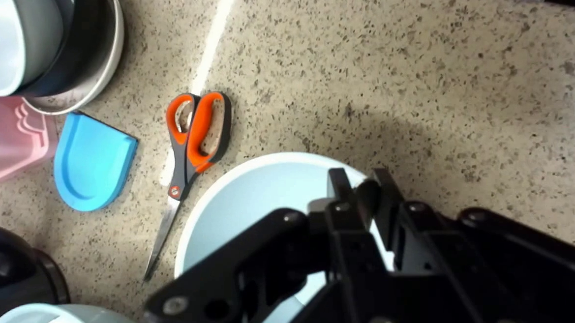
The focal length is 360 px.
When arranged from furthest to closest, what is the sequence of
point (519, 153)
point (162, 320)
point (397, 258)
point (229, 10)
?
point (229, 10)
point (519, 153)
point (397, 258)
point (162, 320)

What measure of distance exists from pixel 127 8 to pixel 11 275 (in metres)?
0.314

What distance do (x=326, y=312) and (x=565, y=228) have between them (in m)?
0.242

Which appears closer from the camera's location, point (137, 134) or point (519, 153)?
point (519, 153)

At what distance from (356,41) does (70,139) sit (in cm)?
34.5

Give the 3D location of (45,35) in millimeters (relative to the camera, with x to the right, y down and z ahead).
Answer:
(-232, -121, 353)

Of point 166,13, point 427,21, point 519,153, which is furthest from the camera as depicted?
point 166,13

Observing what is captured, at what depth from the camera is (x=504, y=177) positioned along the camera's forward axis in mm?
259

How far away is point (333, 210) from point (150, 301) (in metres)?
0.065

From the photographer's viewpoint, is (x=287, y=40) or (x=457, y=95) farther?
(x=287, y=40)

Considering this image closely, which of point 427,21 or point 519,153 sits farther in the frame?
point 427,21

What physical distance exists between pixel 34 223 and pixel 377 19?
464mm

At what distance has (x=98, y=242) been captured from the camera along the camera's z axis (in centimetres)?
41.5

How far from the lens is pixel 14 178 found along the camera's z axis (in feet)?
1.569

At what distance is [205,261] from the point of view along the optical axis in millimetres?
99

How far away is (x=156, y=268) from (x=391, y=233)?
12.29 inches

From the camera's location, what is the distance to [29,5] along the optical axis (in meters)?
0.331

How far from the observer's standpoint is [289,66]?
33.3cm

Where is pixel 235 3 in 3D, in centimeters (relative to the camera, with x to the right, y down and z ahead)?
(-5.2, -15.8, 36.1)

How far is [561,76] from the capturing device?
24.9 centimetres

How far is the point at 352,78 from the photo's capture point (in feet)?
1.013

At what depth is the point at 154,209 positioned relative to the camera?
386mm

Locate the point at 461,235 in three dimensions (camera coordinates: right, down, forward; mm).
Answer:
(50, 21, 102)
